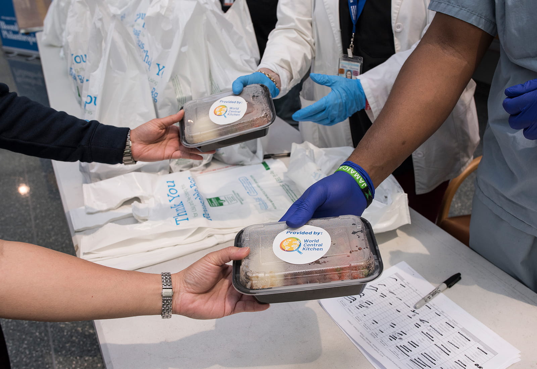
Please verify whether the lens is less than 44 cm from the blue nitrile glove near [333, 196]. (yes/no)
No.
How much further from the lens than the plastic food container near [299, 247] is the black sharpie marker near [439, 290] in centimetres? Use a full sentence.
Taking the plastic food container near [299, 247] as the reference, the black sharpie marker near [439, 290] is farther away by 13.7 cm.
Camera distance of the white plastic bag near [185, 209] in centimetres? Use a full sentence.
The white plastic bag near [185, 209] is at a depth of 96.2 cm.
